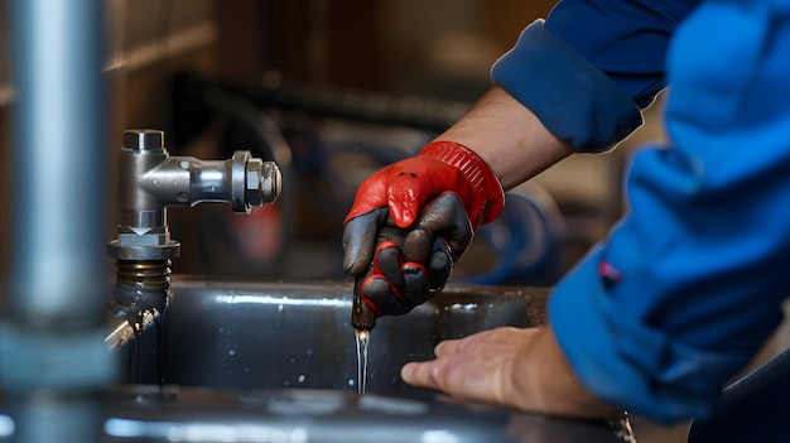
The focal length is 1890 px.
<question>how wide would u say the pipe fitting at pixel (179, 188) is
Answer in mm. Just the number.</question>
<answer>130</answer>
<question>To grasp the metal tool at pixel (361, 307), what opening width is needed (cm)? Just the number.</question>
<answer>1.6</answer>
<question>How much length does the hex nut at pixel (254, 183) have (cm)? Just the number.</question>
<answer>3.8</answer>
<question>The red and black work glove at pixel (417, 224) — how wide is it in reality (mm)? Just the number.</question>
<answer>100</answer>
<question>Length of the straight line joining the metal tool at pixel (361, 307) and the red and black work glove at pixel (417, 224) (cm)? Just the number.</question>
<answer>8.3</answer>
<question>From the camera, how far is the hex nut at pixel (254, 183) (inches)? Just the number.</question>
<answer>59.8</answer>
